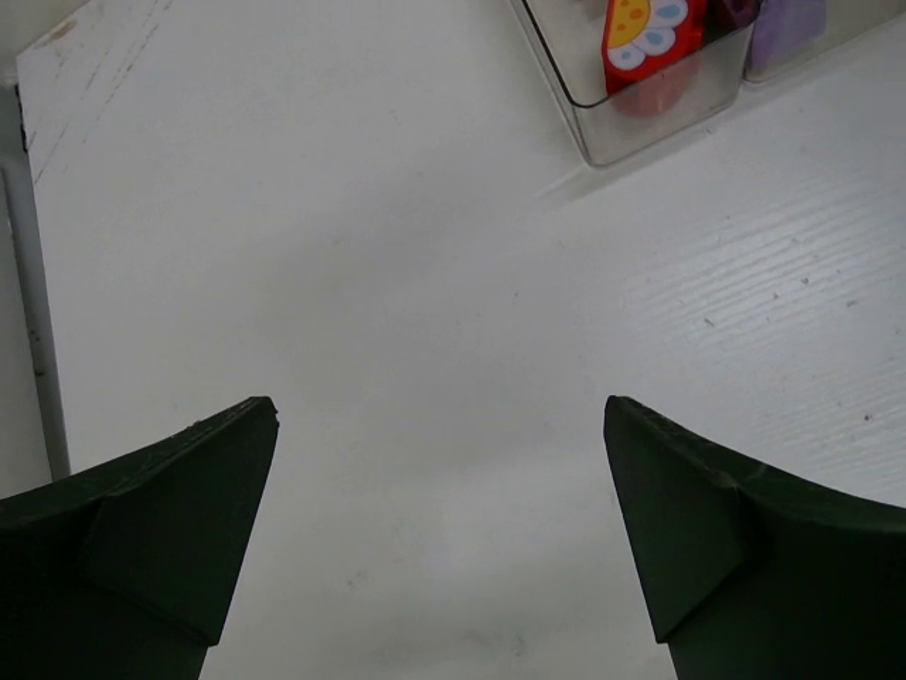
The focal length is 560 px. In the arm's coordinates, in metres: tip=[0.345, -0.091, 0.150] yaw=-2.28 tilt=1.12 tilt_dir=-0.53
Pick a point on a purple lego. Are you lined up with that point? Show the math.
Purple lego: pixel (787, 27)
Going straight down, the gripper lands at: (542, 431)
Error right in the picture ≈ 0.122 m
Error up in the picture ≈ 0.169 m
Picture right, in the arm's axes = (cos(yaw), sin(yaw)) = (cos(-2.28), sin(-2.28)) = (-0.651, -0.759)
Picture up, in the arm's axes = (-sin(yaw), cos(yaw)) = (0.759, -0.651)
Move = error right × picture right + error up × picture up = 0.122 × (-0.651, -0.759) + 0.169 × (0.759, -0.651) = (0.049, -0.203) m
Goal = tip + move = (0.345, -0.091) + (0.049, -0.203) = (0.394, -0.294) m
Length of the move = √(0.049² + (-0.203)²) = 0.209 m
Lined up (within 0.02 m)? 0.209 ≥ 0.02, so no
